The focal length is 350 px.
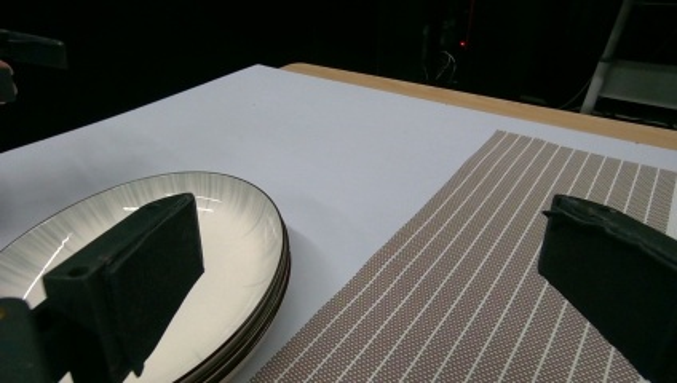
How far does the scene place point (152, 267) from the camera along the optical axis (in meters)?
0.07

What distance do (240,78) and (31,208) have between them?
14.41 inches

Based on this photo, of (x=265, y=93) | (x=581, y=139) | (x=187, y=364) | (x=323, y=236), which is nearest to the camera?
(x=187, y=364)

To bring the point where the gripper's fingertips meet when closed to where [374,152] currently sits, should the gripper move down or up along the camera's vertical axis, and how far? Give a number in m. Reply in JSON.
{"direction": "up", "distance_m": 0.047}

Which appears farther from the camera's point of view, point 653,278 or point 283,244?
point 283,244

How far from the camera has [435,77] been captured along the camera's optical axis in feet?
6.08

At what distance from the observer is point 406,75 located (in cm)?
158.2

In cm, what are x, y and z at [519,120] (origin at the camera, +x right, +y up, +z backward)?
(20.5, 8.0, -38.9)

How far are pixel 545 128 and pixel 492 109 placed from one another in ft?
0.29

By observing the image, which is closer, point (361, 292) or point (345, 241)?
point (361, 292)

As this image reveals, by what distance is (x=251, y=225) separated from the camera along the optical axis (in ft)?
0.81

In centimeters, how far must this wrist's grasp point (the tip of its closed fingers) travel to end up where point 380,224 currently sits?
16.4

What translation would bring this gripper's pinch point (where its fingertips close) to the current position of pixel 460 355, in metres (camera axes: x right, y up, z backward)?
(0.056, -0.081, -0.071)

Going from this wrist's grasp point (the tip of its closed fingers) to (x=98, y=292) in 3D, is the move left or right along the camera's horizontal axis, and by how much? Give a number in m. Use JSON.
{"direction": "left", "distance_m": 0.049}

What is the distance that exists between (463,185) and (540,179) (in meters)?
0.07

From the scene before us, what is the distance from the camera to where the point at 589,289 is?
7.5 centimetres

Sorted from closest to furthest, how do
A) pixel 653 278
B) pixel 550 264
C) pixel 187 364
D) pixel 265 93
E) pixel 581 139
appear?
1. pixel 653 278
2. pixel 550 264
3. pixel 187 364
4. pixel 581 139
5. pixel 265 93

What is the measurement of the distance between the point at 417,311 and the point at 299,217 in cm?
12.5

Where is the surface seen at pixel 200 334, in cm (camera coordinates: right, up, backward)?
(-8.0, -8.3, -20.0)

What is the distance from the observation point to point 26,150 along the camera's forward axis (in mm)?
438

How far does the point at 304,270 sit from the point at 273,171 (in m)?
0.14

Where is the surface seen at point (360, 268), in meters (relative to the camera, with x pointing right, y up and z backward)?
(0.015, -0.054, -0.240)

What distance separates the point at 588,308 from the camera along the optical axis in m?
0.08

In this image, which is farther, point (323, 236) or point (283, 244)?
point (323, 236)

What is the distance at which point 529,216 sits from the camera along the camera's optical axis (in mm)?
264

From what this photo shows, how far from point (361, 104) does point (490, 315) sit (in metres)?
0.33

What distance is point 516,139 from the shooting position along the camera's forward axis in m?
0.36
